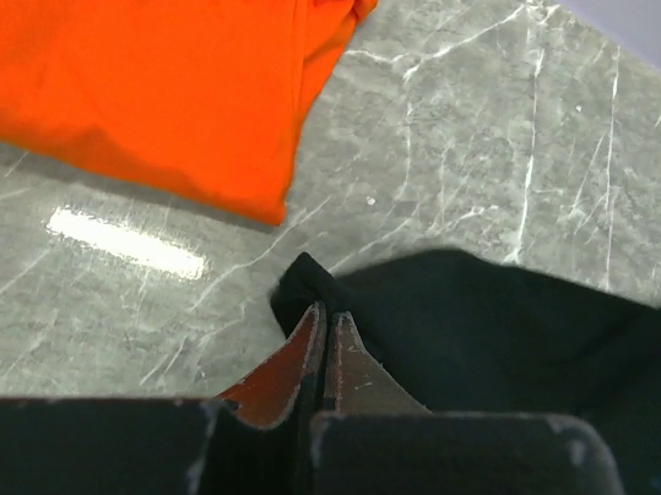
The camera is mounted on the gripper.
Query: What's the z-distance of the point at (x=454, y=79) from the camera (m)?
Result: The depth is 0.422 m.
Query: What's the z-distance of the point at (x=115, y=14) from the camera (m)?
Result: The depth is 0.273 m.
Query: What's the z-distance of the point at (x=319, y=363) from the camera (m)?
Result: The depth is 0.100 m.
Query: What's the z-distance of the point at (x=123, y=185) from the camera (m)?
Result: The depth is 0.325 m.
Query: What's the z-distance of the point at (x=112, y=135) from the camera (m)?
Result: The depth is 0.266 m.
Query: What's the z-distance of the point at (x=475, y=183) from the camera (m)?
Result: The depth is 0.417 m.
